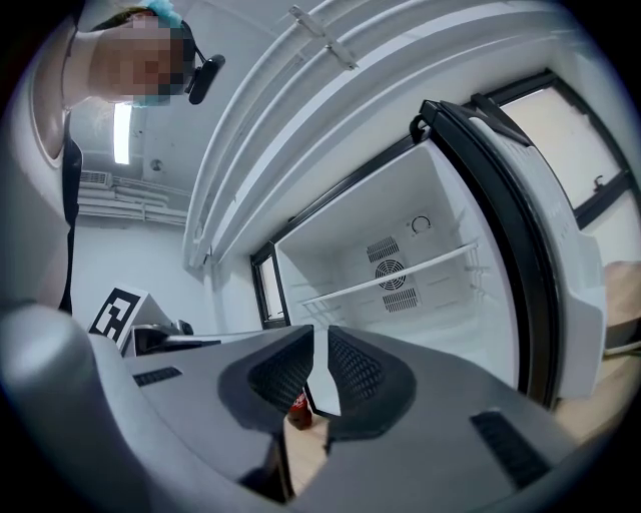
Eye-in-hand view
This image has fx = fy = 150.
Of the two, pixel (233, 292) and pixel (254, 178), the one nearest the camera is pixel (254, 178).
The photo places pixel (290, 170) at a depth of 101.5 cm.
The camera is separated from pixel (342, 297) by 46.4 cm.
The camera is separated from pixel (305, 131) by 82.1 cm.
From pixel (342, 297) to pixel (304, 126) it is 100.1 cm.
